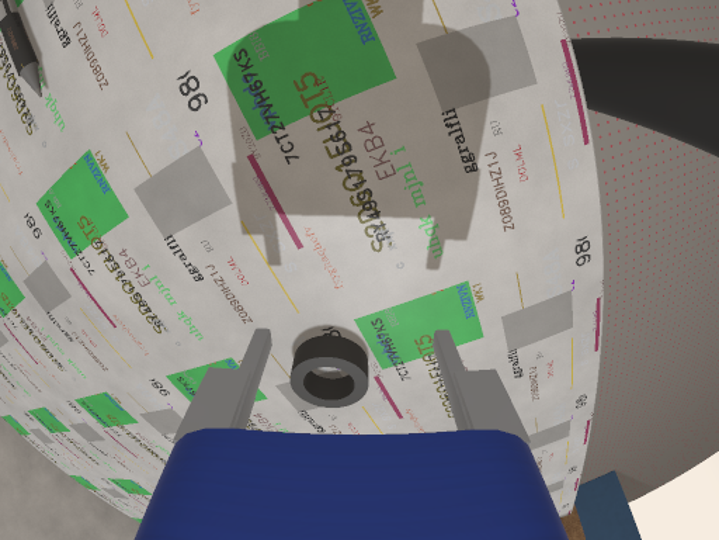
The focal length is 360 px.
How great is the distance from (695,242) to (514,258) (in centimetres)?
156.4

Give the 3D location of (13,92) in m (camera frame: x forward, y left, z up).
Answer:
(0.129, 0.213, 0.109)

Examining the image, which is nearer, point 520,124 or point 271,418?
point 520,124

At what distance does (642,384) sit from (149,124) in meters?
2.24

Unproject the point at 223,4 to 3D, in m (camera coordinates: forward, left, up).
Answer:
(0.123, 0.060, 0.118)

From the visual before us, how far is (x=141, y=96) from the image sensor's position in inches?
5.60

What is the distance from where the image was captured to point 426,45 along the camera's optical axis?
0.440 feet

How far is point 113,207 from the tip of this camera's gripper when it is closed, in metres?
0.15

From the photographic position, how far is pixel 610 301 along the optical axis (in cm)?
118.5

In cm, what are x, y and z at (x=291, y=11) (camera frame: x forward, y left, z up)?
(12.6, 2.9, 11.1)

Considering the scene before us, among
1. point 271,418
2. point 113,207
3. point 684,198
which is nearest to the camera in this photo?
point 113,207

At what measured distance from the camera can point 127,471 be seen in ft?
1.19

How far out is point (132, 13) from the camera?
119mm

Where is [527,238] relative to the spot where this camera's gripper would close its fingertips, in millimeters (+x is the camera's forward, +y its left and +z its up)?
(17, -95, 49)

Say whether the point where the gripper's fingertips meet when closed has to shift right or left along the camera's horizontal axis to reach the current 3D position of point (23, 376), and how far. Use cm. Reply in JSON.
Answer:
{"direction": "left", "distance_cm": 37.8}

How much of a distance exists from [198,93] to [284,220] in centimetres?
7.7

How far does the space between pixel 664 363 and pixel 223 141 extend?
2194 mm

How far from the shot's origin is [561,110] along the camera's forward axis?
0.477 feet

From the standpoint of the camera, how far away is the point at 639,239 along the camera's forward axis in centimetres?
104.1

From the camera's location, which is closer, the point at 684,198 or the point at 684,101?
the point at 684,101

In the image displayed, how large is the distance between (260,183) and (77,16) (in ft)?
0.47

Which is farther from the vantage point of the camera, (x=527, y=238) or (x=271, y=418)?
(x=271, y=418)

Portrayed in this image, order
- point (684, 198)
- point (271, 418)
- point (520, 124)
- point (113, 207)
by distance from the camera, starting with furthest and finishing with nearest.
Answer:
point (684, 198)
point (271, 418)
point (113, 207)
point (520, 124)

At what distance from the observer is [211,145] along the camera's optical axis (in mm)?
158

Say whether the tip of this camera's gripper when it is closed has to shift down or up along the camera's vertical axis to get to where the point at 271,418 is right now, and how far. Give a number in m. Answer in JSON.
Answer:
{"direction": "down", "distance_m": 0.087}

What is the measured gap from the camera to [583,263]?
0.624ft

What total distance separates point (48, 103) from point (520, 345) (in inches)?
13.14
